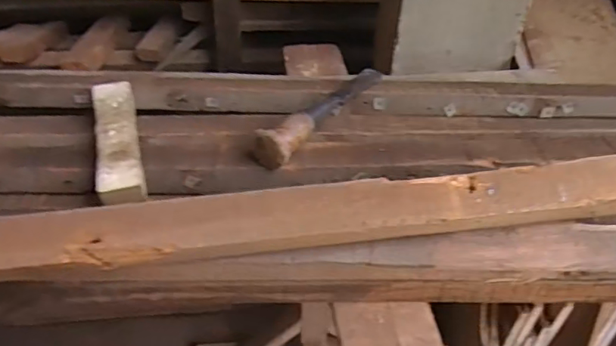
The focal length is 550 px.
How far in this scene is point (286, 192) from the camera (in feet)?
1.810

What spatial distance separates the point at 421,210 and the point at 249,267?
0.609ft

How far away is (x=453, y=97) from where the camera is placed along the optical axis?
2.417 ft

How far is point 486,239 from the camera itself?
58.0 cm

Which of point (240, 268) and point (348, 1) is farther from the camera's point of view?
point (348, 1)

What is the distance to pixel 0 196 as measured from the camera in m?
0.660

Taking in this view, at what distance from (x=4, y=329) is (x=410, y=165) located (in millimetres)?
1199

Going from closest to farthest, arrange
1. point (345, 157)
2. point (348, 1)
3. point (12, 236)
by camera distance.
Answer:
point (12, 236) → point (345, 157) → point (348, 1)

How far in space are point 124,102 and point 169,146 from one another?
0.082 m

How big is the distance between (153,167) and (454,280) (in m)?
0.369

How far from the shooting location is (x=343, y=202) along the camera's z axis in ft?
1.819

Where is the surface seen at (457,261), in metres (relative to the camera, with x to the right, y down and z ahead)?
(0.156, 0.092, 0.574)

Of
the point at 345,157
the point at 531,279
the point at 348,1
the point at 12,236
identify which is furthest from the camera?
the point at 348,1

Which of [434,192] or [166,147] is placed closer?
[434,192]

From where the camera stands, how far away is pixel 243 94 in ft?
2.382

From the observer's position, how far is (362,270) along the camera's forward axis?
1.923 ft

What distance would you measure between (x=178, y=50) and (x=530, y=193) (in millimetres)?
874

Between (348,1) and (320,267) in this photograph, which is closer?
(320,267)

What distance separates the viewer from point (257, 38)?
47.00 inches

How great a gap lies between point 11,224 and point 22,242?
19mm

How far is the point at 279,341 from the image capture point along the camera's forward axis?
1.298 meters

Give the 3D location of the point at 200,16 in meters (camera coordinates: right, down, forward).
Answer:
(-0.227, -0.330, 1.156)

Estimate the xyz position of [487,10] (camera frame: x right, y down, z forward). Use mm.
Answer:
(281, -255, 859)
